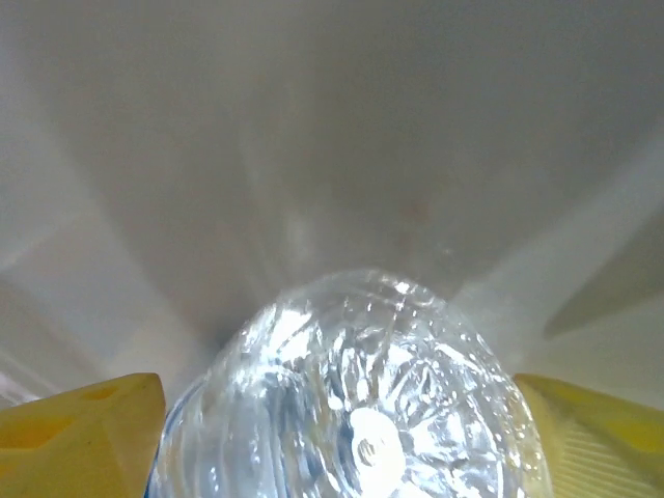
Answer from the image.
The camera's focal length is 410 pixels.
what is distance of pixel (635, 407) to the camera
a. 27.2cm
b. 7.5cm
c. 14.3cm
Answer: b.
please estimate depth for pixel (137, 405)
a. 14.5cm
b. 8.2cm
Answer: b.
How much distance separates the camera from pixel (136, 55)?
a. 4.5cm
b. 6.9cm
Answer: b.
Tell me how far into the scene pixel (238, 47) sits, measured from the camera.
a. 6.1cm
b. 53.7cm
c. 26.1cm
d. 12.6cm
Answer: a.
